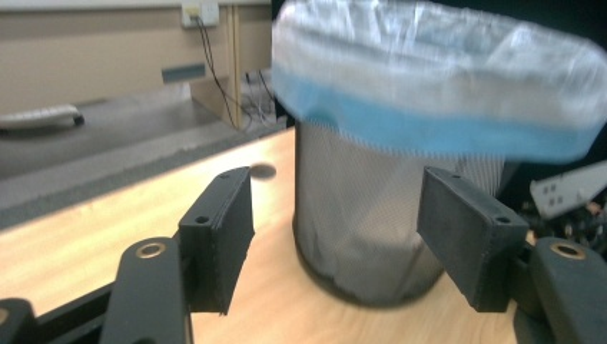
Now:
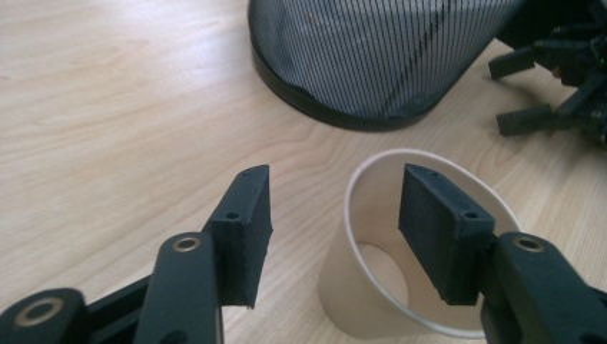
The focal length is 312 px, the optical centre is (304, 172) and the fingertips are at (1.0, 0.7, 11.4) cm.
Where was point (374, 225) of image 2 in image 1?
out of view
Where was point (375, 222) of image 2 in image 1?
out of view
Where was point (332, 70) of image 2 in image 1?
[357, 270]
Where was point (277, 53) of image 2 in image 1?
[314, 256]
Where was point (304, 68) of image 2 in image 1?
[335, 267]
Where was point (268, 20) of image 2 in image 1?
[307, 236]
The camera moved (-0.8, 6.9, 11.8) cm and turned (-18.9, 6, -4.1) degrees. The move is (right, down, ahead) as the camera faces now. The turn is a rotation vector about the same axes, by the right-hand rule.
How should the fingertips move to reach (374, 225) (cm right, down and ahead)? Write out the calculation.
Match in image 1: out of view, so can't triangulate
Estimated depth ~ 18.2 cm
Right of the camera = (x - centre x) * depth / focal length = (374 - 304) * 18.2 / 312 = 4.1 cm
Down from the camera = (y - centre y) * depth / focal length = (225 - 172) * 18.2 / 312 = 3.1 cm
From the fingertips = (right, down, depth) - fingertips = (4.1, 3.1, 18.2) - (1.0, 0.7, 11.4) = (3.1, 2.4, 6.8) cm
Between the fingers? no
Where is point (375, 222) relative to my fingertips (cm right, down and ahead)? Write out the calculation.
Match in image 1: out of view, so can't triangulate
Estimated depth ~ 17.9 cm
Right of the camera = (x - centre x) * depth / focal length = (375 - 304) * 17.9 / 312 = 4.1 cm
Down from the camera = (y - centre y) * depth / focal length = (222 - 172) * 17.9 / 312 = 2.9 cm
From the fingertips = (right, down, depth) - fingertips = (4.1, 2.9, 17.9) - (1.0, 0.7, 11.4) = (3.1, 2.2, 6.5) cm
Between the fingers? no
